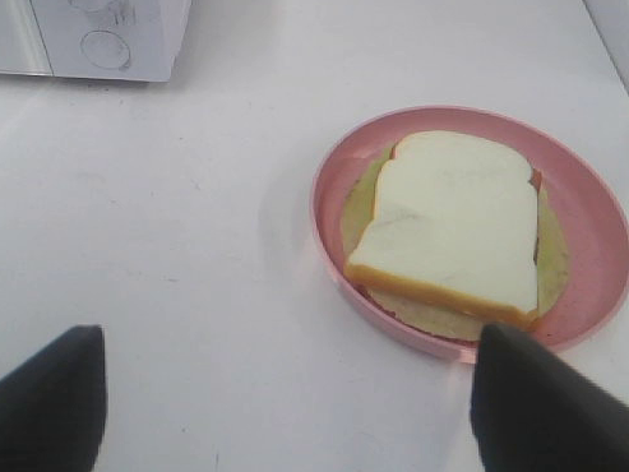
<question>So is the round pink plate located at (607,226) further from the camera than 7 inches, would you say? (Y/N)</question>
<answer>Y.</answer>
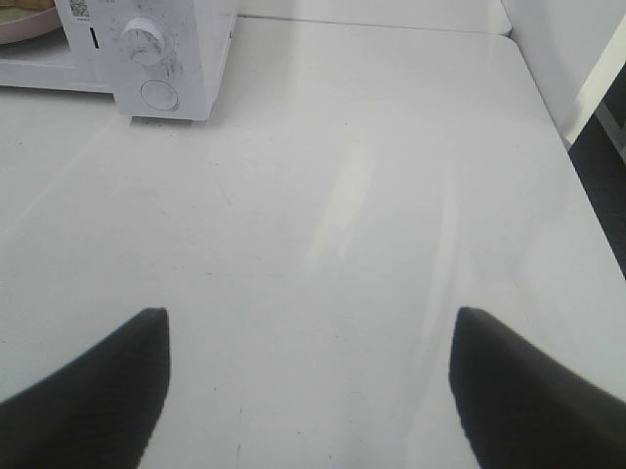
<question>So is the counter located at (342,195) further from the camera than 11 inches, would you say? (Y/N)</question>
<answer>Y.</answer>
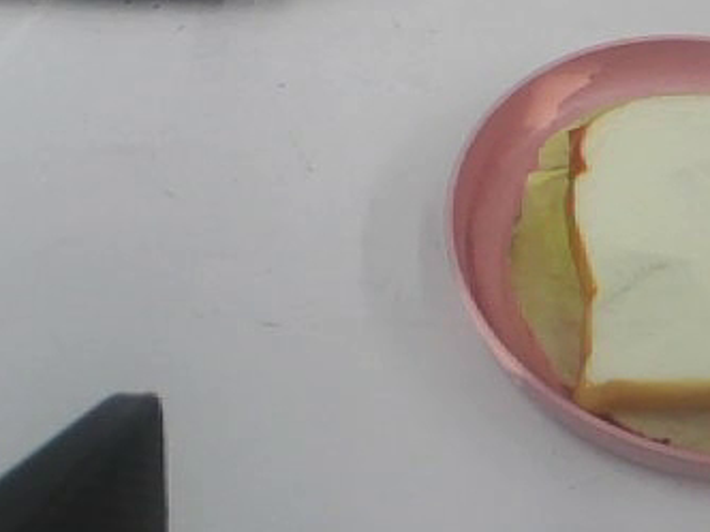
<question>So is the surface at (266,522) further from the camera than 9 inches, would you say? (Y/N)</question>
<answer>Y.</answer>
